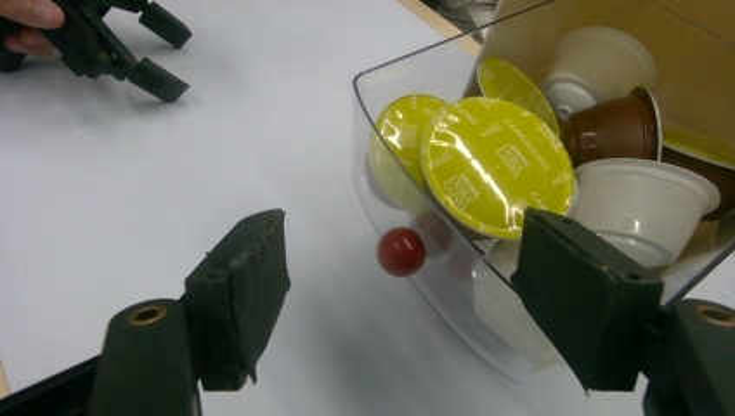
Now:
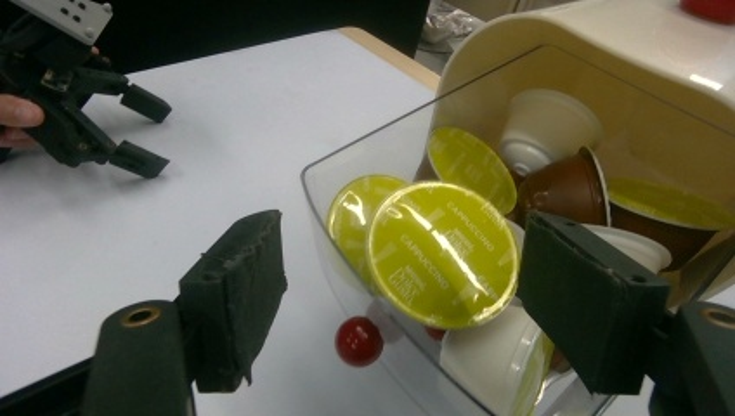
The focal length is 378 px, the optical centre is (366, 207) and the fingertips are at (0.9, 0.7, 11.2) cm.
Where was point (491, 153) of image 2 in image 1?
[537, 91]
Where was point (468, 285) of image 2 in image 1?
[522, 199]
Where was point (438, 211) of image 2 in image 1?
[495, 125]
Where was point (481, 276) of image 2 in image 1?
[535, 192]
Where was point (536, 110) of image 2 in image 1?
[590, 48]
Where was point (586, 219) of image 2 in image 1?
[635, 155]
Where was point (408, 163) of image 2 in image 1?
[452, 91]
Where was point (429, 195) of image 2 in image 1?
[486, 109]
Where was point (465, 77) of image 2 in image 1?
[520, 4]
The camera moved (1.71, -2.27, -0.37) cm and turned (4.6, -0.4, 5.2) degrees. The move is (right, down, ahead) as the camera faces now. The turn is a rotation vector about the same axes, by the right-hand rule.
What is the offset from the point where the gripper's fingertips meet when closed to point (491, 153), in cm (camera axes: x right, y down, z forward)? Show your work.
Same point in image 1: (537, 91)
Lens distortion: small
Without the rotation = (537, 91) rotated by (-4.6, 0.4, -5.2) degrees = (527, 108)
Disparity in y = 108 − 153 = -45 px
Pixels from centre = 108 − 207 = -99 px
Depth = (focal length × move down − pixels from centre × move ahead) ÷ disparity = (378 × (-2.27) − (-99) × (-0.37)) ÷ (-45) = (-858.06 − 36.63) ÷ (-45) = -894.69 ÷ (-45) = 19.9 cm
Right of the camera = (x − centre x) × depth ÷ focal length = (491 − 366) × 19.9 ÷ 378 = 6.6 cm
Down from the camera = (y − centre y) × depth ÷ focal length = (153 − 207) × 19.9 ÷ 378 = -2.8 cm
Offset = (right, down, depth) − fingertips = (6.6, -2.8, 19.9) − (0.9, 0.7, 11.2) = (5.7, -3.5, 8.7) cm
Between the fingers? no
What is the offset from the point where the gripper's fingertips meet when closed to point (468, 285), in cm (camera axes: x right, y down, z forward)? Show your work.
Same point in image 1: (522, 199)
Lens distortion: small
Without the rotation = (522, 199) rotated by (-4.6, 0.4, -5.2) degrees = (525, 215)
Disparity in y = 215 − 285 = -70 px
Pixels from centre = 215 − 207 = 8 px
Depth = (focal length × move down − pixels from centre × move ahead) ÷ disparity = (378 × (-2.27) − 8 × (-0.37)) ÷ (-70) = (-858.06 − (-2.96)) ÷ (-70) = -855.1 ÷ (-70) = 12.2 cm
Right of the camera = (x − centre x) × depth ÷ focal length = (468 − 366) × 12.2 ÷ 378 = 3.3 cm
Down from the camera = (y − centre y) × depth ÷ focal length = (285 − 207) × 12.2 ÷ 378 = 2.5 cm
Offset = (right, down, depth) − fingertips = (3.3, 2.5, 12.2) − (0.9, 0.7, 11.2) = (2.4, 1.8, 1.0) cm
Between the fingers? no
